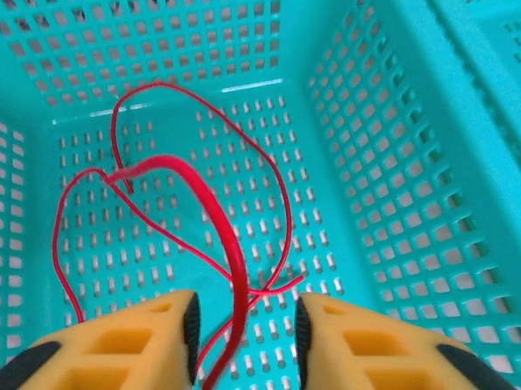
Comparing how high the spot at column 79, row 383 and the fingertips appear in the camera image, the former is lower.
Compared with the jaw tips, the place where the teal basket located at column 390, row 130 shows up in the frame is higher.
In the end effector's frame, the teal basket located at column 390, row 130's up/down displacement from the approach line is 0.019 meters up.
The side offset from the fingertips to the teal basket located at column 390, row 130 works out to 0.071 meters to the right.
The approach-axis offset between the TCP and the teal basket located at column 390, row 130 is 0.098 meters.
